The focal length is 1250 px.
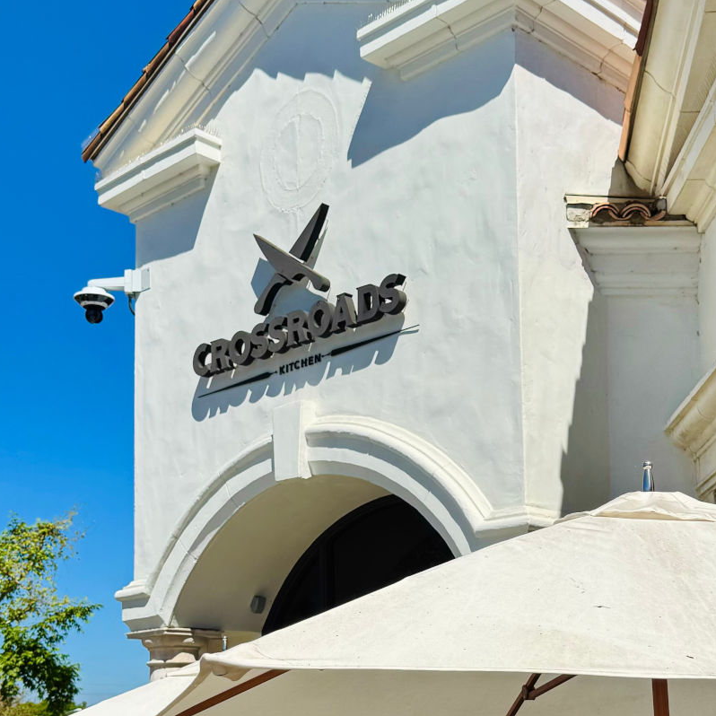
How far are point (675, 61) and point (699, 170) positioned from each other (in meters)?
0.78

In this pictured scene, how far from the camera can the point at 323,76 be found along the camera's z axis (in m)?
12.2

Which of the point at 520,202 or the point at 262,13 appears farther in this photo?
the point at 262,13

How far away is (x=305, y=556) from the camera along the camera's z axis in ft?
44.7

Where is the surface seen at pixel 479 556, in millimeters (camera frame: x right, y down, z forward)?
(319, 521, 3237)

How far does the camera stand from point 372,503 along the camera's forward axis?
12918 millimetres

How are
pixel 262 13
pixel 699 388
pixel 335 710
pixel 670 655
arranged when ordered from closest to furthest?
1. pixel 670 655
2. pixel 335 710
3. pixel 699 388
4. pixel 262 13

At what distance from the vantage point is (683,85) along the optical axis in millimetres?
8849

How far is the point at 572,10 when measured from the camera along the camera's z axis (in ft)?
34.1

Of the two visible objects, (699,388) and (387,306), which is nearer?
(699,388)

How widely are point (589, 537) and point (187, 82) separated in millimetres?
11181

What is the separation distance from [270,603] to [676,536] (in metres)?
11.0

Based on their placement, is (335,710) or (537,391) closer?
(335,710)

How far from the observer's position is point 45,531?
30188 millimetres

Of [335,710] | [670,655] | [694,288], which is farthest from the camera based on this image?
[694,288]

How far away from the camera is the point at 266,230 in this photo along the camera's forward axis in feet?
40.3

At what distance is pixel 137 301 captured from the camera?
1397 centimetres

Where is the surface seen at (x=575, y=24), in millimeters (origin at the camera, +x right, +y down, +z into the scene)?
(1801, -2725, 10506)

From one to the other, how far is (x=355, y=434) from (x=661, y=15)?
13.9 feet

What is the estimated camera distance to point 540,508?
9.40 metres

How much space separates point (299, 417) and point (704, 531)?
326 inches

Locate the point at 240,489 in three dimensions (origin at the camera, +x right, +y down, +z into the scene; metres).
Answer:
(-1.13, 1.28, 12.13)

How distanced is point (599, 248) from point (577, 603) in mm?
7568
